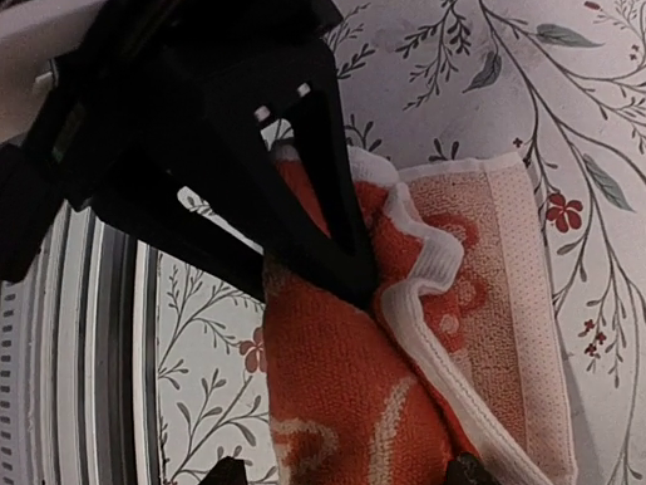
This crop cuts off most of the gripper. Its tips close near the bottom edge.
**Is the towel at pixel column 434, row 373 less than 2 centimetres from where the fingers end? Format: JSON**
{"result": false}

